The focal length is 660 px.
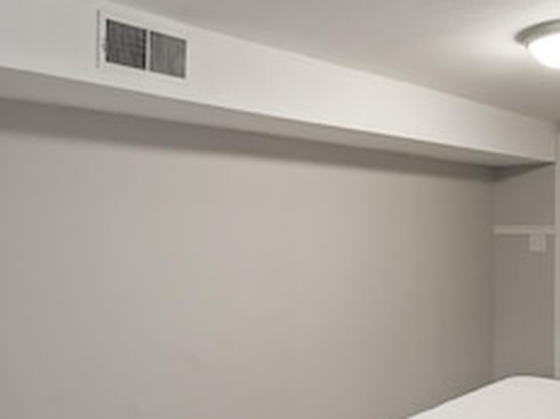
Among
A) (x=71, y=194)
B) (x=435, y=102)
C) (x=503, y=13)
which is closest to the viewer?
(x=503, y=13)

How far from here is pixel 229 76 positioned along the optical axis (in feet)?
9.16

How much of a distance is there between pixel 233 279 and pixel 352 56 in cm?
123

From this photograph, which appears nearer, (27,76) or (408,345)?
(27,76)

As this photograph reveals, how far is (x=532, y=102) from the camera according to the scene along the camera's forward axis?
386 cm

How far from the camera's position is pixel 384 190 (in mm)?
4064

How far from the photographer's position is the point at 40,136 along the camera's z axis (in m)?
2.78

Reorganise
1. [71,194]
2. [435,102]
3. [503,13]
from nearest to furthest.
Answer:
[503,13]
[71,194]
[435,102]

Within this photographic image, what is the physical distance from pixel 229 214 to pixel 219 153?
301 mm

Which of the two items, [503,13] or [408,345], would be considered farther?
[408,345]

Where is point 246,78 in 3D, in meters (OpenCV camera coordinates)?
(-0.12, -0.55, 2.84)

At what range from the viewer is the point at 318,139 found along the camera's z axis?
358cm

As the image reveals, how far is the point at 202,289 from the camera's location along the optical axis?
322cm

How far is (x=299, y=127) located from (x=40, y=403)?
1638 millimetres

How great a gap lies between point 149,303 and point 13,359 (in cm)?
59

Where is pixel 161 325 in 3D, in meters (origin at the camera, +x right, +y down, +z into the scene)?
(-0.52, 0.53, 3.08)

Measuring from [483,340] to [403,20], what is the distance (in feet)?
9.94

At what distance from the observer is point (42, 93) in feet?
8.51

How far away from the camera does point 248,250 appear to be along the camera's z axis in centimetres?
340

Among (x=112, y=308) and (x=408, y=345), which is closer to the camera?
(x=112, y=308)

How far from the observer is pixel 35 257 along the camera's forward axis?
9.04 feet

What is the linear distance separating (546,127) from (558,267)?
997 mm

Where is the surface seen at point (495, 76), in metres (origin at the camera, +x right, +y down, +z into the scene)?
(1.11, -0.67, 3.25)
